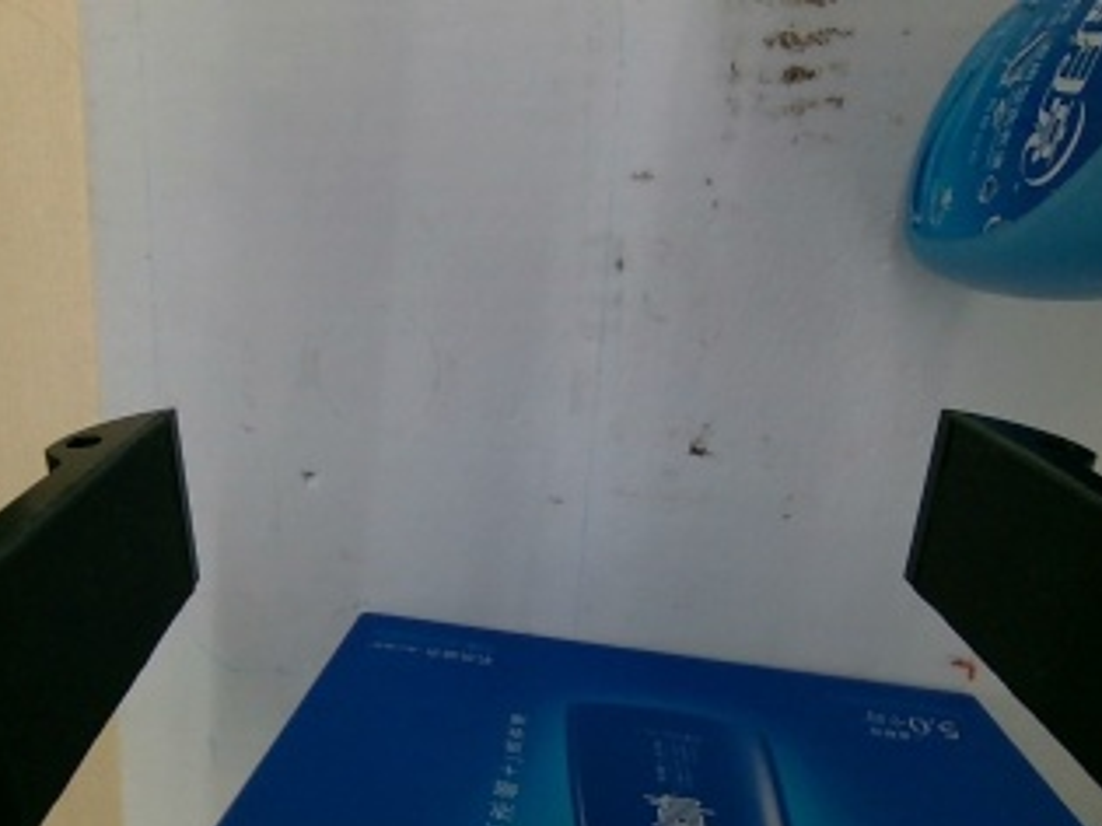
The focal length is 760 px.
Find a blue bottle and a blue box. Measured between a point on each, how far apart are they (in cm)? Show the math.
Blue bottle: pixel (1058, 211), depth ≈ 17.4 cm
Blue box: pixel (470, 733), depth ≈ 24.4 cm
Offset across the image ≈ 20.2 cm
Depth offset = 24.4 − 17.4 = 7.0 cm
Total distance = √(offset across the image² + depth offset²) = √(20.2² + 7.0²) = 21.4 cm
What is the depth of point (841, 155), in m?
0.261
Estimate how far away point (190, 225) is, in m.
0.297
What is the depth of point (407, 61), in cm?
27.4
